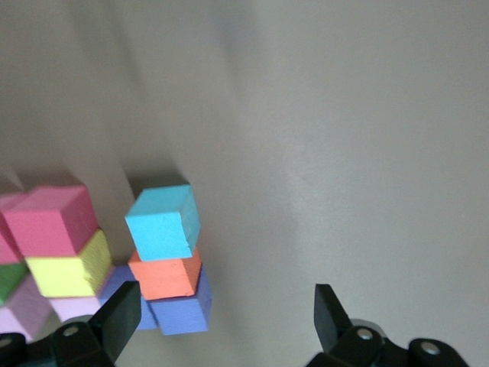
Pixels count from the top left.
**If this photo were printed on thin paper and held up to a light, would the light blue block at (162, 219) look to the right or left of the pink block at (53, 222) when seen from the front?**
right

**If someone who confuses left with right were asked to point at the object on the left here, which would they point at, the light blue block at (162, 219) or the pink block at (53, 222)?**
the light blue block

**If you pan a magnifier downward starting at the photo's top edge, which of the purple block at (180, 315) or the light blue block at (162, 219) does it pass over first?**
the light blue block

